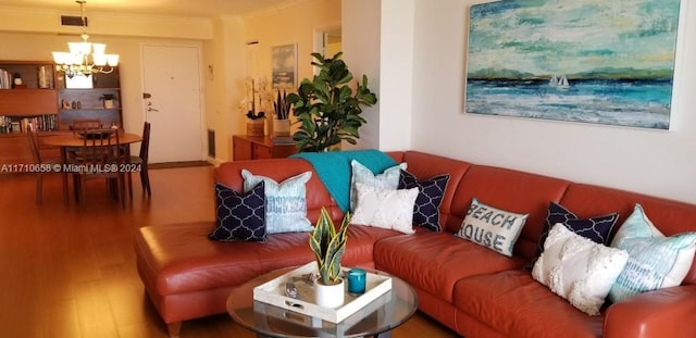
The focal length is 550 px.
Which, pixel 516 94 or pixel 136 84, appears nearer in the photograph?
pixel 516 94

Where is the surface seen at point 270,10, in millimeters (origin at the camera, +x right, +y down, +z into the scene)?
(-973, -1987, 6848)

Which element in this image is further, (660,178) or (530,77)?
(530,77)

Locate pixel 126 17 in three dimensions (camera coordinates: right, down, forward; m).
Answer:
(-3.05, -2.09, 7.55)

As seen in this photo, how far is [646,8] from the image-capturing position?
8.59 ft

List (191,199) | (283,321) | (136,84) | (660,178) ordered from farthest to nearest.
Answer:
1. (136,84)
2. (191,199)
3. (660,178)
4. (283,321)

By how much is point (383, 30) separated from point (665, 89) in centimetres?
217

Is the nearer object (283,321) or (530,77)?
(283,321)

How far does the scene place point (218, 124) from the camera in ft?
27.5

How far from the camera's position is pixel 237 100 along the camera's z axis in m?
7.89

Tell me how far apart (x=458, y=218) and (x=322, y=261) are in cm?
156

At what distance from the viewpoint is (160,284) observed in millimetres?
2693

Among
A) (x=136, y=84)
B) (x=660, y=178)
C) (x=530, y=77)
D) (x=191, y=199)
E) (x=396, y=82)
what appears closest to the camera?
(x=660, y=178)

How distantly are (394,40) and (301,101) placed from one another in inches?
34.1

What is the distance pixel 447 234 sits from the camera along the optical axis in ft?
10.9

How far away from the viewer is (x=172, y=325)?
2.78 m

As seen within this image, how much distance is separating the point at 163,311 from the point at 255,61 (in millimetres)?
5264

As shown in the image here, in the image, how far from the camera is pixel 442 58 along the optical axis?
13.3ft

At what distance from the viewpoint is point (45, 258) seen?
13.4ft

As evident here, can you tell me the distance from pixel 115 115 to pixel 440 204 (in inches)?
257

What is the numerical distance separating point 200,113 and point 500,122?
638 centimetres

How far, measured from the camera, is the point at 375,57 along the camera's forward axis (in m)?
4.34

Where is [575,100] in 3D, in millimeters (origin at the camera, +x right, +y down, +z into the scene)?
(1254, -377, 3012)
